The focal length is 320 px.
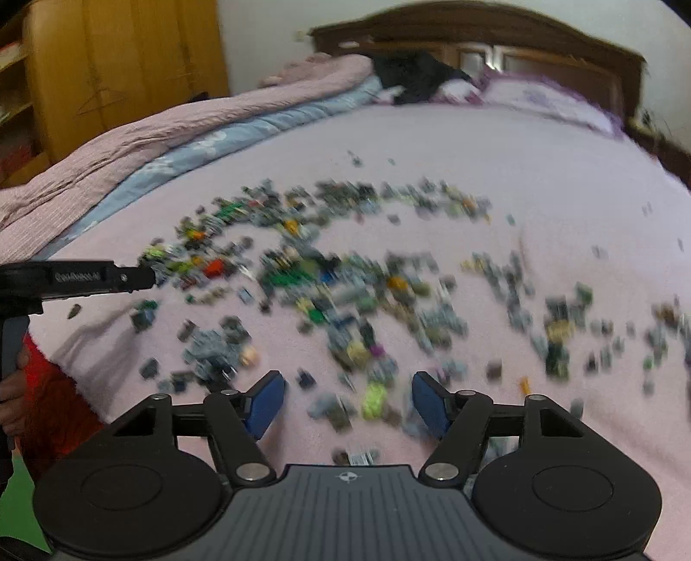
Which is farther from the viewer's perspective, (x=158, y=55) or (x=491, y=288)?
(x=158, y=55)

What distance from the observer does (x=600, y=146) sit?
2.171 ft

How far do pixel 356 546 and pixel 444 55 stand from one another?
2.068 metres

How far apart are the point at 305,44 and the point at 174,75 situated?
3.359 feet

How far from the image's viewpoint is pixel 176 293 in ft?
0.834

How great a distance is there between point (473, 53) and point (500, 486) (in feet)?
6.644

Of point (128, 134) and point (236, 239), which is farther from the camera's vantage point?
point (128, 134)

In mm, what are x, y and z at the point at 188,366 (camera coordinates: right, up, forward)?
(-106, -44, 190)

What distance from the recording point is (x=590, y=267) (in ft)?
0.753

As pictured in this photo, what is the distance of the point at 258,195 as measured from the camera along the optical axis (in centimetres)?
39.9

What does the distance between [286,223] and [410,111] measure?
933mm

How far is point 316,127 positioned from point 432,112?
411 mm

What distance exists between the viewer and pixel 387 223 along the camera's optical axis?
30.6cm

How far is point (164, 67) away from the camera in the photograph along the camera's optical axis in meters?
1.609

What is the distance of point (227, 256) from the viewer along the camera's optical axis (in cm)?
28.7

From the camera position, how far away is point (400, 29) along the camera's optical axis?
4.675ft

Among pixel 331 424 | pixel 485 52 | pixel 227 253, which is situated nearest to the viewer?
pixel 331 424

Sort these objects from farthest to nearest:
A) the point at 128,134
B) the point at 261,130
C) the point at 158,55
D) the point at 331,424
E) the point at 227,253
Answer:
the point at 158,55
the point at 261,130
the point at 128,134
the point at 227,253
the point at 331,424

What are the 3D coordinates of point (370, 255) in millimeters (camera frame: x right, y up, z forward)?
(17, 37, 266)

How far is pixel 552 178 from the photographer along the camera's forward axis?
406mm

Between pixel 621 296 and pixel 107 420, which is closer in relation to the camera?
pixel 107 420

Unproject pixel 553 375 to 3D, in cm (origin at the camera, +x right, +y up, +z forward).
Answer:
(11.9, -4.4, 15.8)

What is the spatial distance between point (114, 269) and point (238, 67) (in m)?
2.833
